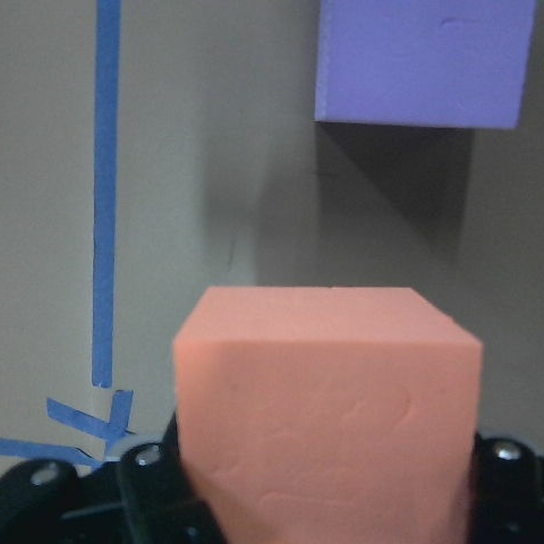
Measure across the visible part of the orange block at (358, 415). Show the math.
True size ≈ 5.9 cm
Opposite edges: (178, 415), (475, 415)
Size in the image = 475 - 178 = 297 px
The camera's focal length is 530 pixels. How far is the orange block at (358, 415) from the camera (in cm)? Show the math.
Distance = focal length · true size / size in the image = 530 · 5.9 / 297 = 10.5 cm
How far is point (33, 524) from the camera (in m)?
0.088
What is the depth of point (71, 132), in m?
0.230
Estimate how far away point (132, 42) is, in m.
0.220
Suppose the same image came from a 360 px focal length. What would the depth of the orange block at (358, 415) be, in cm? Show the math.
Distance = focal length · true size / size in the image = 360 · 5.9 / 297 = 7.2 cm
